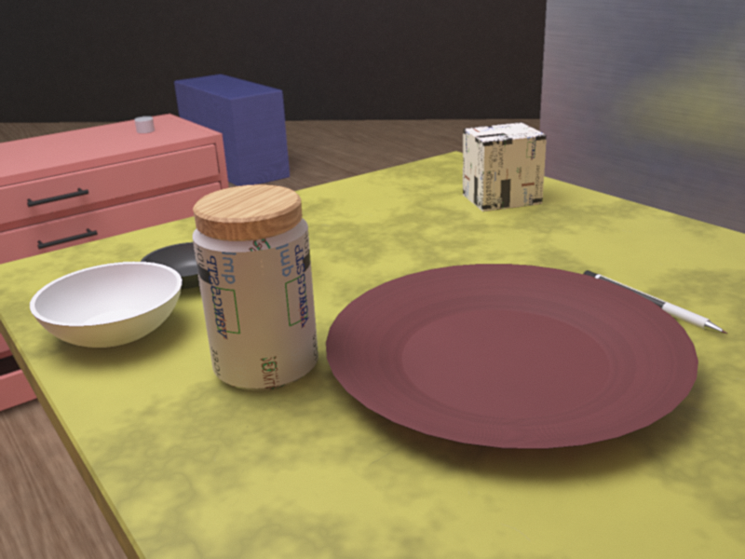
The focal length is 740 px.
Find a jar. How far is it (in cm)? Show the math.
Pixel: (256, 285)
Edges: (246, 185), (264, 389)
Apparent size = sqrt((264 - 246)^2 + (389 - 185)^2) = 205 px
True size: about 13.5 cm
Distance from the camera = focal length * true size / apparent size = 740 * 13.5 / 205 = 48.7 cm
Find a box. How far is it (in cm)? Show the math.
Pixel: (504, 166)
Edges: (504, 125), (504, 208)
Apparent size = 208 - 125 = 83 px
True size: about 9.0 cm
Distance from the camera = focal length * true size / apparent size = 740 * 9.0 / 83 = 80.2 cm
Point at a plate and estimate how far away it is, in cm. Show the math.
Pixel: (511, 355)
Edges: (327, 355), (697, 355)
Apparent size = 697 - 327 = 370 px
True size: about 23.9 cm
Distance from the camera = focal length * true size / apparent size = 740 * 23.9 / 370 = 47.8 cm
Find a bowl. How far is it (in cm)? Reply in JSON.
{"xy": [107, 303], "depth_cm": 60.5}
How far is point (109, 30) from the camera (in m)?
3.98
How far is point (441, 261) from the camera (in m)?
0.68
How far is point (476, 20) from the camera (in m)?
3.69
